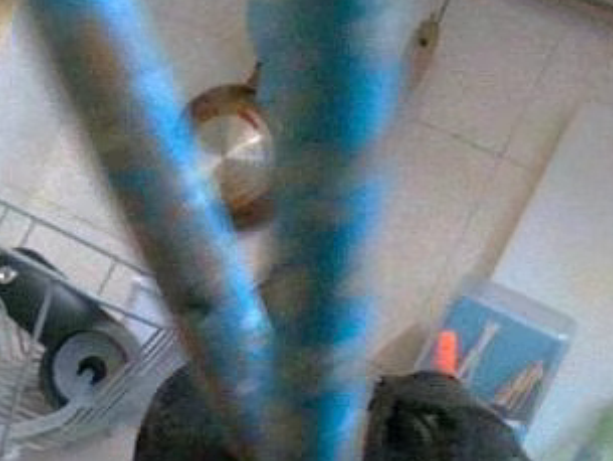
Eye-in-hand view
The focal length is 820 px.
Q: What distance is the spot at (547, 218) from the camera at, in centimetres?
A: 77.1 centimetres
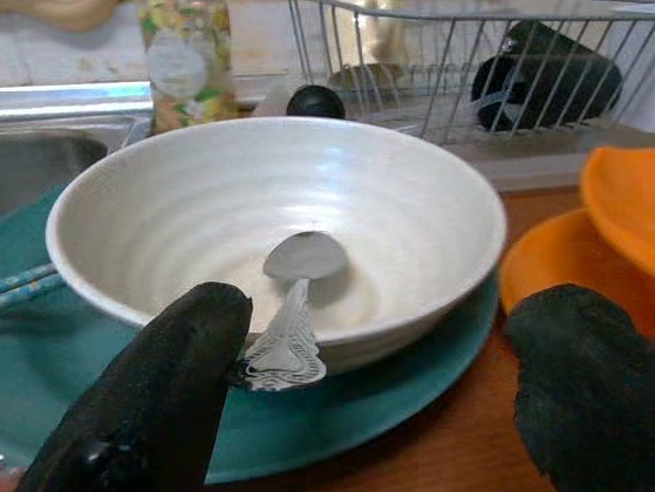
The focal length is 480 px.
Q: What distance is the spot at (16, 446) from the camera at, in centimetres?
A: 13.9 centimetres
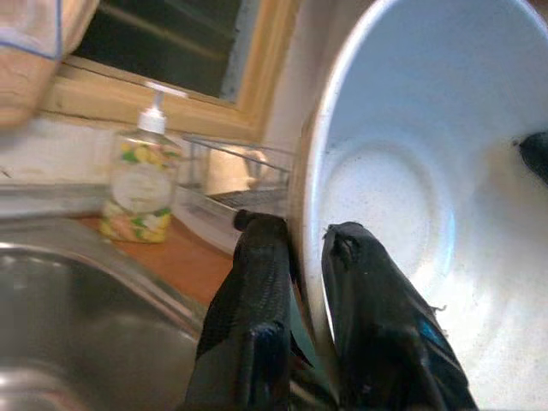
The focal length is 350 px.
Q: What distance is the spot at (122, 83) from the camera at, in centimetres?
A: 51.0 centimetres
